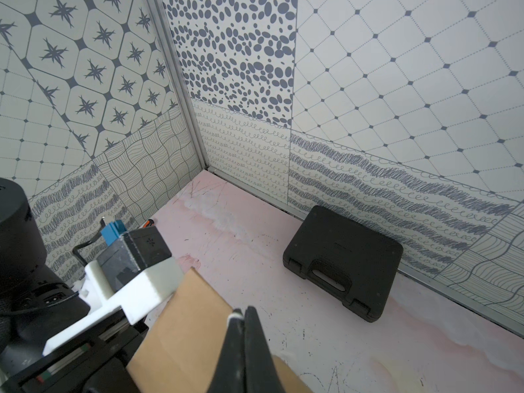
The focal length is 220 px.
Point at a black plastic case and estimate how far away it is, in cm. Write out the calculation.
Pixel: (341, 261)
Opposite edges: (326, 292), (368, 228)
Apparent size = sqrt((368 - 326)**2 + (292 - 228)**2) = 77 px
Real size ~ 19.0 cm
Distance = focal length * real size / apparent size = 220 * 19.0 / 77 = 54.3 cm
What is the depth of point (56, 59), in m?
0.471
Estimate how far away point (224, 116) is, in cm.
68.8
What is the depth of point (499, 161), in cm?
33.9
